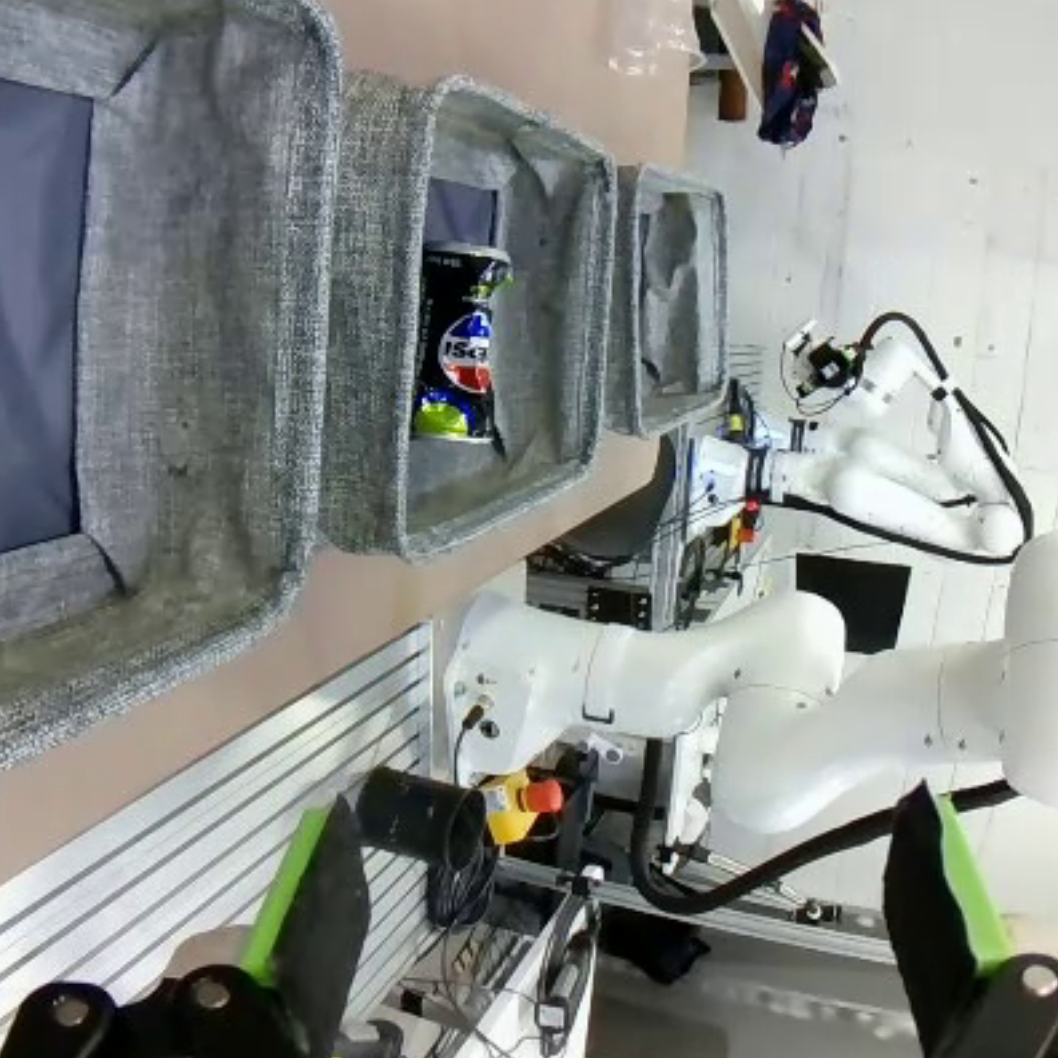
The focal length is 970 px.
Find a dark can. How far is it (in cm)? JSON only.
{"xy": [463, 273], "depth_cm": 51.5}
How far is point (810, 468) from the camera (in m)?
2.154
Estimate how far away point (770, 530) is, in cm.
309.7
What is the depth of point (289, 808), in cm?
76.5
